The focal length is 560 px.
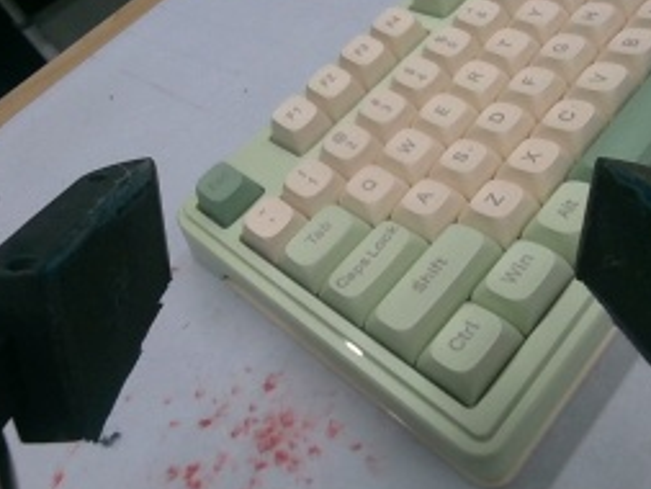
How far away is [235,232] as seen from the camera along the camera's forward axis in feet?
0.629

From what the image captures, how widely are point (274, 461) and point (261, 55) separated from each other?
0.230 meters

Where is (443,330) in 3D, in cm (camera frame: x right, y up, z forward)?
(3.0, -2.2, 14.1)

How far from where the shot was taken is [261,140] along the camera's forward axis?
8.51 inches

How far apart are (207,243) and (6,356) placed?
125 millimetres

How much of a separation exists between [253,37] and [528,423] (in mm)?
277

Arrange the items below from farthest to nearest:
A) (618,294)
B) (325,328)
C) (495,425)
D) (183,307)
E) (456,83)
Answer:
(183,307) → (456,83) → (325,328) → (495,425) → (618,294)

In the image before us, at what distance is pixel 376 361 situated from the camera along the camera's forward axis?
14.9cm

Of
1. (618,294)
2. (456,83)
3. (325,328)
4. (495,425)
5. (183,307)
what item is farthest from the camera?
(183,307)

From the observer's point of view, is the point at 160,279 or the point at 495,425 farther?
the point at 495,425

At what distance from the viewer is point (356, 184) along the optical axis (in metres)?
0.179

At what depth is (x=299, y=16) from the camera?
0.330 metres

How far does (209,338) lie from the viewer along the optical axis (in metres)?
0.205

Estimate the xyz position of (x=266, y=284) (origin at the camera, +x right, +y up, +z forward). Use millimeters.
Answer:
(-18, -12, 177)

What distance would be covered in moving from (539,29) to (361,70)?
0.066 m

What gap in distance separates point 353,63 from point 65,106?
9.45 inches

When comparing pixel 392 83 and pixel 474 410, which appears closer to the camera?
pixel 474 410

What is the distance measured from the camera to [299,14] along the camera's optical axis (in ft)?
1.087

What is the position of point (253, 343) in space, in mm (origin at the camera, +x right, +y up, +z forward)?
(-25, -34, 196)

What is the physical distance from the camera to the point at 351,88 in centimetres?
20.6

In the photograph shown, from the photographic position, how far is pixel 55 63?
1.523ft
